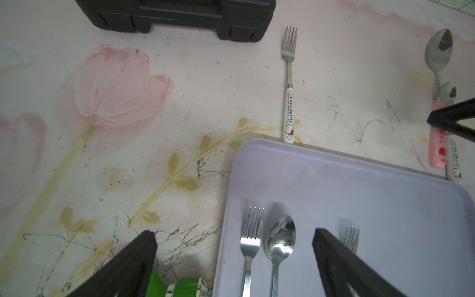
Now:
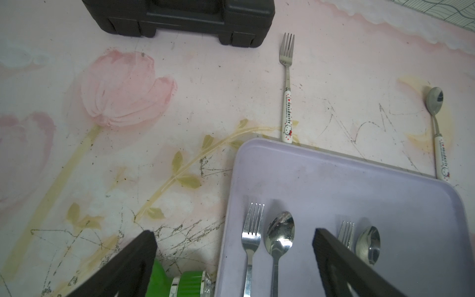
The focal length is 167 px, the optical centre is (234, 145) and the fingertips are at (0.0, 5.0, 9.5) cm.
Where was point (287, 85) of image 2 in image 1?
[289, 82]
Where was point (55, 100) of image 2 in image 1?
[47, 100]
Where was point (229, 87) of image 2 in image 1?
[228, 84]
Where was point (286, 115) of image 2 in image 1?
[287, 113]
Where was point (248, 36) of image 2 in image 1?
[248, 30]
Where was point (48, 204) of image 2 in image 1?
[40, 208]
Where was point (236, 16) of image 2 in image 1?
[235, 9]
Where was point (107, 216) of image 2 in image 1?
[101, 221]
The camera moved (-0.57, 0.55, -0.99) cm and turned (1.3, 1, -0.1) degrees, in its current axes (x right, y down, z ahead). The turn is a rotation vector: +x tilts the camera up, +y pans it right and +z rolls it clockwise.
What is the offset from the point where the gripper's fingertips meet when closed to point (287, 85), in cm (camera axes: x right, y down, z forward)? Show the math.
In image 1: (289, 82)
Lens distortion: small
Without the rotation = (289, 82) rotated by (-1.3, -1, 0.1) degrees = (285, 87)
Shift in x = 285 − 287 = -2 px, too small to triangulate
Depth ≈ 26.6 cm
Right of the camera ≈ 8.4 cm
Down from the camera ≈ -8.9 cm
From the fingertips = (right, down, depth) − fingertips = (8.4, -8.9, 26.6) − (0.0, 5.0, 9.5) = (8.4, -13.9, 17.1) cm
Between the fingers? no
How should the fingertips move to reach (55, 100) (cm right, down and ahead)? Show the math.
In image 1: (47, 100)
Lens distortion: small, but non-square pixels can throw off triangulation
Depth ≈ 20.1 cm
Right of the camera ≈ -21.7 cm
Down from the camera ≈ -5.1 cm
From the fingertips = (right, down, depth) − fingertips = (-21.7, -5.1, 20.1) − (0.0, 5.0, 9.5) = (-21.7, -10.1, 10.6) cm
Between the fingers? no
